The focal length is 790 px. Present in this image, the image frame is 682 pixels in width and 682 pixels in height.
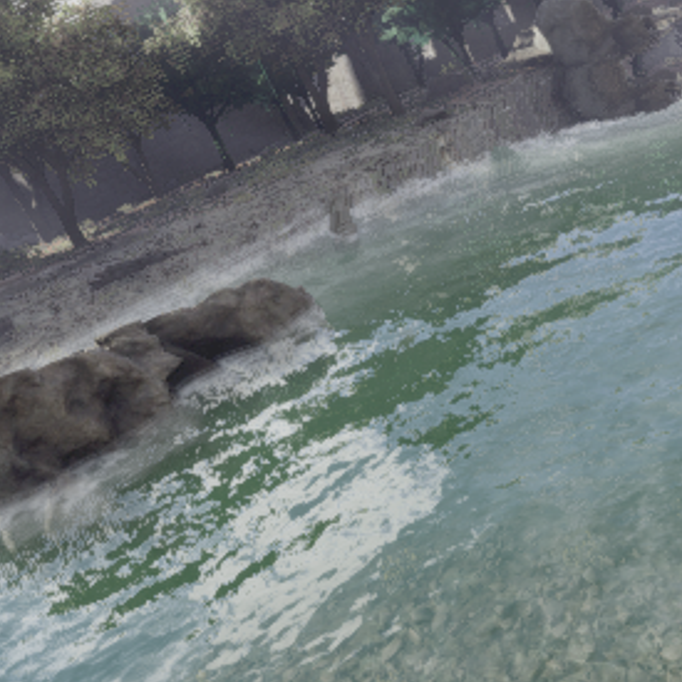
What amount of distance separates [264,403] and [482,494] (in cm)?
471

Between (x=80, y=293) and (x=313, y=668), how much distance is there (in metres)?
15.0

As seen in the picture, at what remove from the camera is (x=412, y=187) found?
72.6ft

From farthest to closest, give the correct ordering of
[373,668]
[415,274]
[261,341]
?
[415,274] > [261,341] > [373,668]

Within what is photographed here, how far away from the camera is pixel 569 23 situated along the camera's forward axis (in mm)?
33233

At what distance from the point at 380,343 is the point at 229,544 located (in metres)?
3.61

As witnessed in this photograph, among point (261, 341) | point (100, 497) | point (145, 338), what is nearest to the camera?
point (100, 497)

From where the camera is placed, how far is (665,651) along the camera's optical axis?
217 inches

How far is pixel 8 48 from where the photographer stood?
22.4 metres

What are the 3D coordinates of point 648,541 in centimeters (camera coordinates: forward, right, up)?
(663, 253, -162)

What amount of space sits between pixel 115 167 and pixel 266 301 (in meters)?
31.1

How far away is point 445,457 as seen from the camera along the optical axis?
30.5ft

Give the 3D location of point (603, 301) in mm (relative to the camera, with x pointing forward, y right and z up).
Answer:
(11671, 3963, 574)

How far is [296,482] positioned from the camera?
1063 centimetres

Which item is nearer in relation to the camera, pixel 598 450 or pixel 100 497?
pixel 598 450

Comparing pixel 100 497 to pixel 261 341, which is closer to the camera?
pixel 100 497

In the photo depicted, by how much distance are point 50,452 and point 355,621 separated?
4.57 meters

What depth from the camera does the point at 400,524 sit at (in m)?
8.39

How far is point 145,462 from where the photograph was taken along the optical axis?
10.7m

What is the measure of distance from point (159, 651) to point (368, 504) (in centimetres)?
226

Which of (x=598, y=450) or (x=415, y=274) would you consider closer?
(x=598, y=450)

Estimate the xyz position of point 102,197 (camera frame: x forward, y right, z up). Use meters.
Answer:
(40.14, -11.14, 7.15)

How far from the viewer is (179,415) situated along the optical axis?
10.9m
